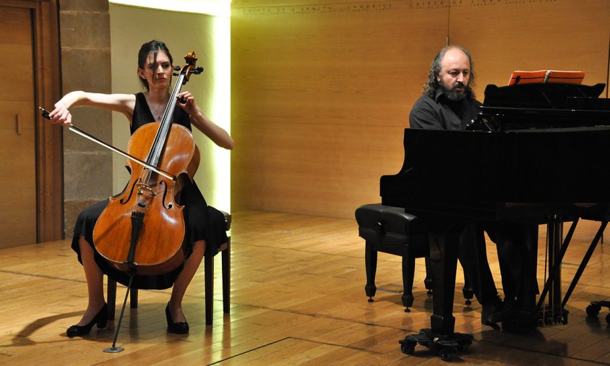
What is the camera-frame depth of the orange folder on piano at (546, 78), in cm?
406.6
